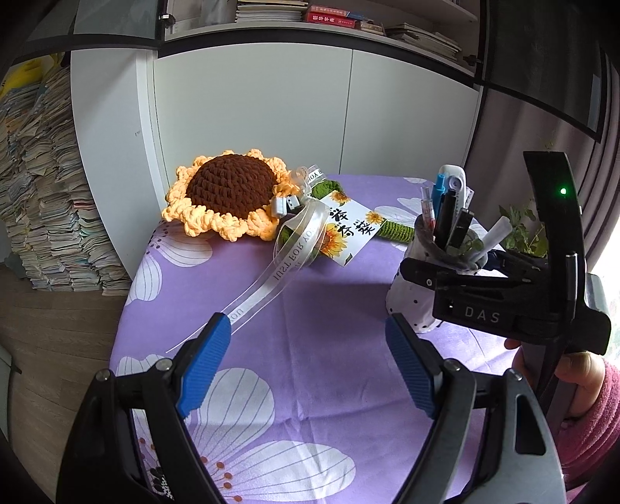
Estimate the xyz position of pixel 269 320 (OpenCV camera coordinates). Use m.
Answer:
(-0.039, 0.064, 0.216)

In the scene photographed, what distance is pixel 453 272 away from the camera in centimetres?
15.0

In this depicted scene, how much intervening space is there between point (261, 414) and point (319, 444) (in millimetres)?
49

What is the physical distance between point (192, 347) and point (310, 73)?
0.637 m

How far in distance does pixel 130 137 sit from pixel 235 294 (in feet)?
1.719

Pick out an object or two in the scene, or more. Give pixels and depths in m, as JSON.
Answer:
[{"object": "crochet sunflower", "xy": [229, 198], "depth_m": 0.277}, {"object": "purple floral tablecloth", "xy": [310, 310], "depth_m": 0.229}, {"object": "ribbon", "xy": [279, 271], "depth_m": 0.245}, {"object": "holder", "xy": [411, 295], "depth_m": 0.193}]

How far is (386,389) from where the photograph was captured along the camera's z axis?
0.556 ft

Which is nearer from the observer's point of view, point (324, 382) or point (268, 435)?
point (268, 435)

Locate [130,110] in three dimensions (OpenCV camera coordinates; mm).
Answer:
(-433, -340, 365)

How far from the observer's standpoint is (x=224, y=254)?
0.281m

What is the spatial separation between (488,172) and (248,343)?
3.209 feet

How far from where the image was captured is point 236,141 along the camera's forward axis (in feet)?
1.855

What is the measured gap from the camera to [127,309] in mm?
201

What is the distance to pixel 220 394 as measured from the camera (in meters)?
0.155

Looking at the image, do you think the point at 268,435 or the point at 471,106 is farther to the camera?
the point at 471,106

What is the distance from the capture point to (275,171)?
0.354 m

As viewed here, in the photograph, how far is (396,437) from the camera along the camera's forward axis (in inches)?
5.35

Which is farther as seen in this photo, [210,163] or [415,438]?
[210,163]
